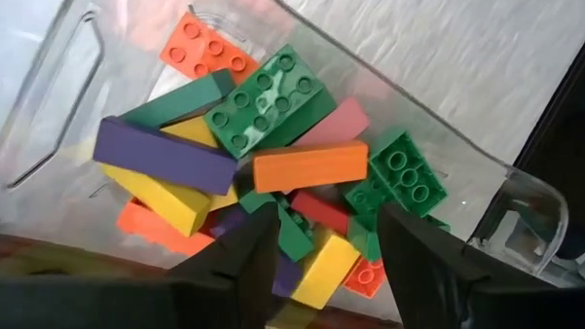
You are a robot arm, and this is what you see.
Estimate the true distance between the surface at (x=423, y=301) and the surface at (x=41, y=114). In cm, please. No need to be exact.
~24 cm
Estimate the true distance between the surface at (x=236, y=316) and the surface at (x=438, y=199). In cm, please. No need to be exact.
~20 cm
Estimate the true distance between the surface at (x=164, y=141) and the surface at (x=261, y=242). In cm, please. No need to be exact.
~12 cm
